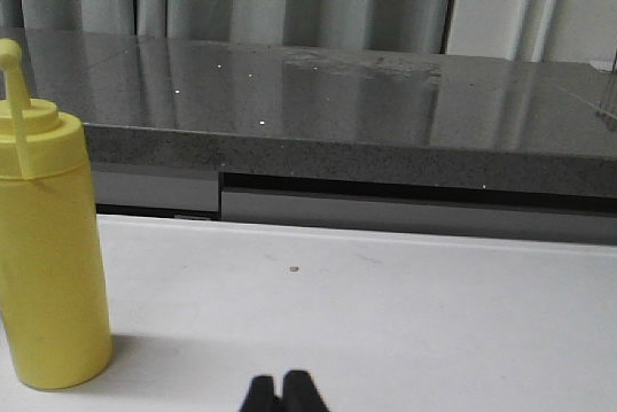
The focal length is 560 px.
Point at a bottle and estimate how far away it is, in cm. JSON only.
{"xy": [29, 177], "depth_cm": 29.0}
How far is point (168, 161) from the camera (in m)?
0.561
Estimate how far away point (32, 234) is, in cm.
30.5
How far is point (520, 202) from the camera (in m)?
0.589
